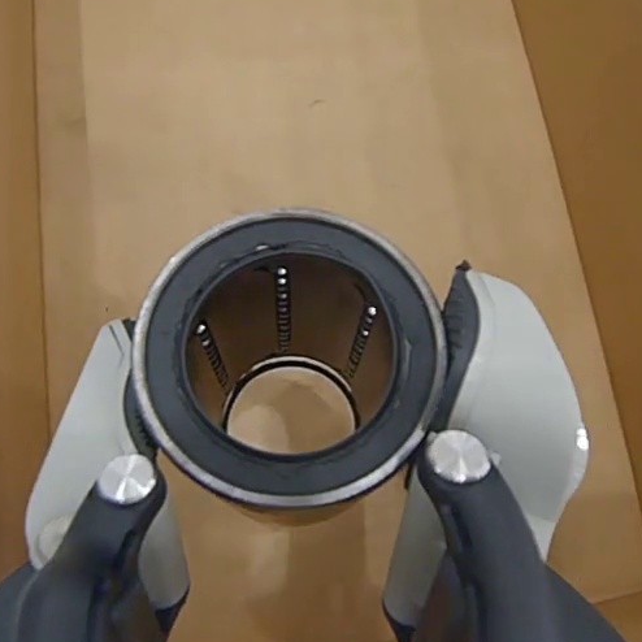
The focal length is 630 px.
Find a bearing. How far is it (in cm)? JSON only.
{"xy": [298, 476], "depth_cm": 10.1}
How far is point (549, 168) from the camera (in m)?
0.248
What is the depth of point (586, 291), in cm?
23.6
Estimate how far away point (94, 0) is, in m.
0.251
